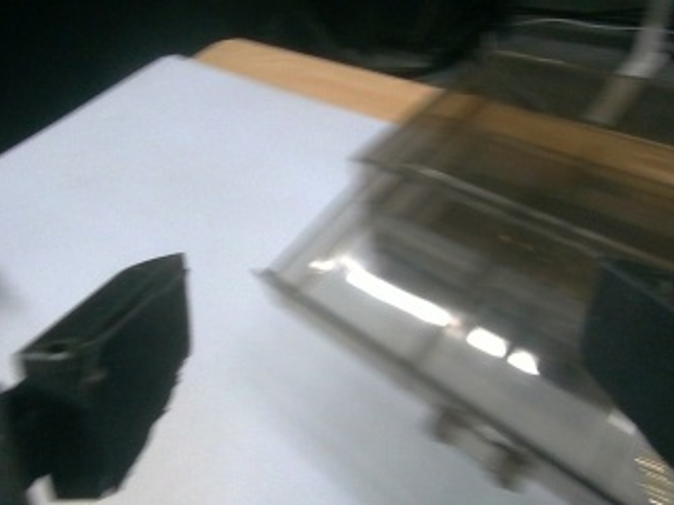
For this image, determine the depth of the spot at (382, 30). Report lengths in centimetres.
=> Looking through the camera, the spot at (382, 30) is about 145.3 cm away.
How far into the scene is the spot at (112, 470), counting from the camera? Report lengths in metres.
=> From where the picture was taken, the spot at (112, 470) is about 0.064 m away.
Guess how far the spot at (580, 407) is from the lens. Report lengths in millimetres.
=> In this image, the depth of the spot at (580, 407) is roughly 237 mm.
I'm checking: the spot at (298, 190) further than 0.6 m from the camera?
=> Nope.
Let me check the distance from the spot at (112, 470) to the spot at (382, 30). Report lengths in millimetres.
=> The spot at (382, 30) lies at a distance from the spot at (112, 470) of about 1584 mm.
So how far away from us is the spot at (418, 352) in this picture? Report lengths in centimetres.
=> In camera coordinates, the spot at (418, 352) has a depth of 27.4 cm.
